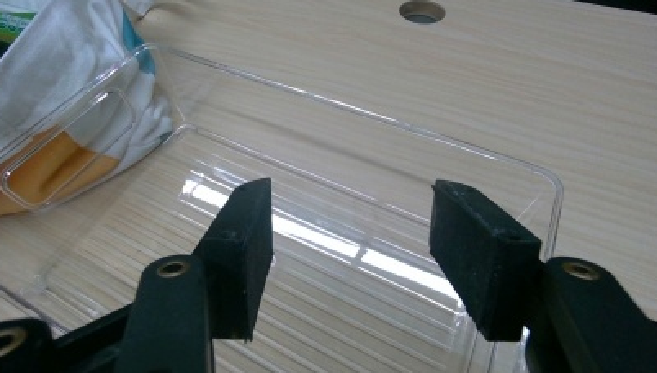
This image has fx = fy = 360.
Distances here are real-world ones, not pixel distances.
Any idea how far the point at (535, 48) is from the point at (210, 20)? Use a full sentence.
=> The vector from the point at (535, 48) to the point at (210, 20) has a length of 33.5 cm.
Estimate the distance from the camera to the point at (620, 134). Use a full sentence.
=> The camera sees the point at (620, 134) at a depth of 28.0 cm.
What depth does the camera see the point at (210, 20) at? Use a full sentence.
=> Looking through the camera, the point at (210, 20) is about 38.1 cm away.
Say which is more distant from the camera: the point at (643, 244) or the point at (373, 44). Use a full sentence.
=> Comparing how far the point at (643, 244) and the point at (373, 44) are from the camera, the farther is the point at (373, 44).
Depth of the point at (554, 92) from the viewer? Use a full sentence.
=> The estimated depth of the point at (554, 92) from the camera is 30.9 cm.
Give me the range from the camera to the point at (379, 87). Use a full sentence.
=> Measured from the camera, the point at (379, 87) is 31.6 cm away.
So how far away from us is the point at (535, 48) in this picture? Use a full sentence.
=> The distance between the lens and the point at (535, 48) is 34.4 cm.
